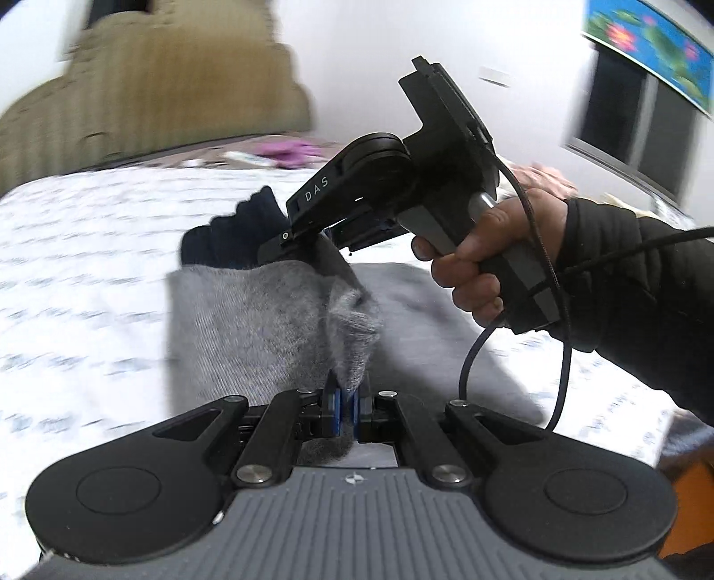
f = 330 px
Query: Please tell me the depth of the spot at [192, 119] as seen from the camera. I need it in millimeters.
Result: Around 1116 mm.
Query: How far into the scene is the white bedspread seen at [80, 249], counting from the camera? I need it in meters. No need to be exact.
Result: Around 0.34 m.
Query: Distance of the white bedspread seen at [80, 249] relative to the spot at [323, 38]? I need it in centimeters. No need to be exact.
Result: Around 232 cm.
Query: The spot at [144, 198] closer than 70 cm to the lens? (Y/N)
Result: Y.
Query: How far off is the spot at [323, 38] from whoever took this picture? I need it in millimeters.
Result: Around 1811 mm.
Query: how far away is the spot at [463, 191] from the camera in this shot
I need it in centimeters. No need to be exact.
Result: Around 19 cm.
